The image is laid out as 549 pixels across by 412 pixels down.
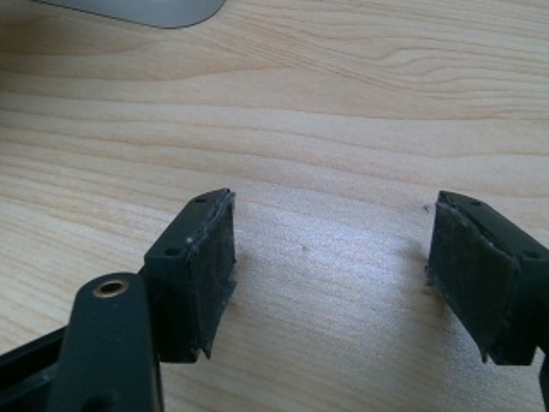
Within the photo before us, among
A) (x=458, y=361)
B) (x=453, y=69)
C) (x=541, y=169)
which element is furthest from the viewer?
(x=453, y=69)

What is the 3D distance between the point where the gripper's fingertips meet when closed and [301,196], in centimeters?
1.4

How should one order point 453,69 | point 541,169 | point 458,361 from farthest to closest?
1. point 453,69
2. point 541,169
3. point 458,361

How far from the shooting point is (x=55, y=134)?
0.135 m

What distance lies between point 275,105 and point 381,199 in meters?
0.053

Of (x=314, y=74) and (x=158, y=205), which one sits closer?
(x=158, y=205)

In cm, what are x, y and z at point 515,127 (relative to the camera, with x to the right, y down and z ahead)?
(8.6, -2.8, 12.6)

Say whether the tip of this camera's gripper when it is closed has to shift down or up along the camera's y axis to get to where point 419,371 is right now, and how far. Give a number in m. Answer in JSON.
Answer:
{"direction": "down", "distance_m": 0.035}

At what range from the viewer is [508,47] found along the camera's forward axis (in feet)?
0.481

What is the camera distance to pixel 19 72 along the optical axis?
0.499ft

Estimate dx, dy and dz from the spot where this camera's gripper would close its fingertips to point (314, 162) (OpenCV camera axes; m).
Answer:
(-0.004, -0.021, 0.012)

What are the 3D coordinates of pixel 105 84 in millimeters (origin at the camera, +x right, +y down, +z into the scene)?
(-64, -46, 146)

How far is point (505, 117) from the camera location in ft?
0.422

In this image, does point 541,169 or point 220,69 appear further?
point 220,69

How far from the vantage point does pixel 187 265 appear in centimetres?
6.4

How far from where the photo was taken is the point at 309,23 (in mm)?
159

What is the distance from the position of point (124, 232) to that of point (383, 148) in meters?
0.087

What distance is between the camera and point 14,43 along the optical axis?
161 mm

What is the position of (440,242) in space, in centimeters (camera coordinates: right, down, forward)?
(4.0, 0.9, 8.7)

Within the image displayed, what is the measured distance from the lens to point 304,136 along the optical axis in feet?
0.423

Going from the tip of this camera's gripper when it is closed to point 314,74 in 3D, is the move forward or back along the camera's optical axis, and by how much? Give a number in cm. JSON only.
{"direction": "forward", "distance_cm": 3.2}

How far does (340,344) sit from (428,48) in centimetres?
12.2

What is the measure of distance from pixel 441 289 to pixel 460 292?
1.7 centimetres

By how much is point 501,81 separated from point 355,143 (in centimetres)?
6.6

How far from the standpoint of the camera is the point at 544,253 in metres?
0.061
